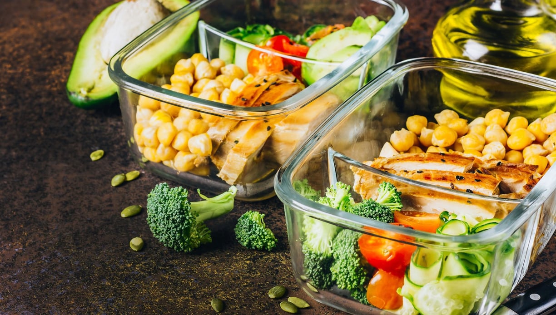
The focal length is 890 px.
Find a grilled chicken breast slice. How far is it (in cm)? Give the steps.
Pixel: (425, 162)
Opposite edges: (369, 164), (473, 161)
Span in pixels = √((473 − 369)² + (164 − 161)²) = 104 px
Physical span ≈ 5.8 cm
Distance = focal length × physical span / span in pixels = 890 × 5.8 / 104 = 49.6 cm
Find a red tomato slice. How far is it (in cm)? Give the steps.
Pixel: (386, 252)
Opposite edges: (359, 243), (409, 260)
Span in pixels = √((409 − 359)² + (260 − 243)²) = 53 px
Physical span ≈ 2.5 cm
Distance = focal length × physical span / span in pixels = 890 × 2.5 / 53 = 42.0 cm
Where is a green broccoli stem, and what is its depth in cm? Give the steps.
Pixel: (214, 205)
Opposite edges: (191, 211), (237, 191)
Span in pixels = √((237 − 191)² + (211 − 191)²) = 50 px
Physical span ≈ 2.8 cm
Distance = focal length × physical span / span in pixels = 890 × 2.8 / 50 = 49.8 cm
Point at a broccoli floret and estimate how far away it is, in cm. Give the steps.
Pixel: (183, 216)
Opposite edges: (146, 220), (232, 208)
Span in pixels = √((232 − 146)² + (220 − 208)²) = 87 px
Physical span ≈ 4.8 cm
Distance = focal length × physical span / span in pixels = 890 × 4.8 / 87 = 49.1 cm
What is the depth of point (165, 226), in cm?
49.3
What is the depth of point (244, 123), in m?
0.514
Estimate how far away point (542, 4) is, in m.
0.565
